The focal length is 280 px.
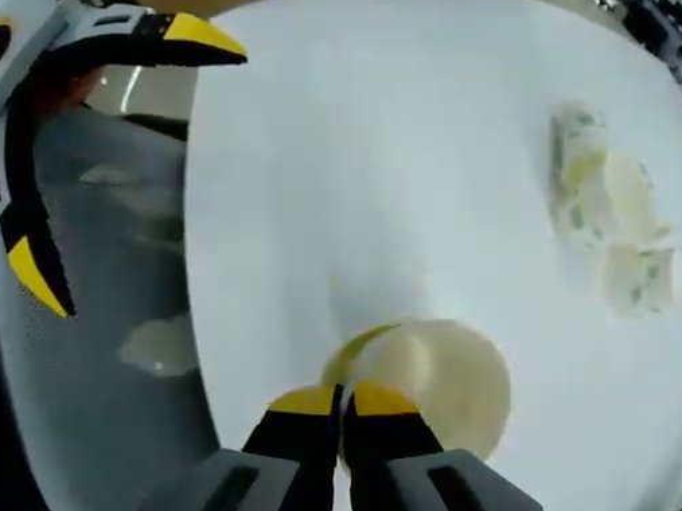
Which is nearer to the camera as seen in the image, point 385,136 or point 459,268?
point 459,268

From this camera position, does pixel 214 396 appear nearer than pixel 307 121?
Yes

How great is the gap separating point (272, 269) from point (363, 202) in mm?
87

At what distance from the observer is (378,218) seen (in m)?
0.214

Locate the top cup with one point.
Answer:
[440, 382]

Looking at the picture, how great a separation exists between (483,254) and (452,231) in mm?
31

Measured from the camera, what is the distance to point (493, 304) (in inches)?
7.76

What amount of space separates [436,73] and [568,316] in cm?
26.5

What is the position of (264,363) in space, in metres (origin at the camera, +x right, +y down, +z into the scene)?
(-0.059, 0.083, 0.202)

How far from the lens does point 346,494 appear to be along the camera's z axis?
0.581 feet

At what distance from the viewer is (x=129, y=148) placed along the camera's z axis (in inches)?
7.91

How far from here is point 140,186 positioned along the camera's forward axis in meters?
0.219

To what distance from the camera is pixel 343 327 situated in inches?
7.98

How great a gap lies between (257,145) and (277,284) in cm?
12.4

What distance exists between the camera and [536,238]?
0.664ft

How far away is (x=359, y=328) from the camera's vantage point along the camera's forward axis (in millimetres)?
202

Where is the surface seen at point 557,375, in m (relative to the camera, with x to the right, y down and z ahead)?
(0.191, 0.105, 0.181)
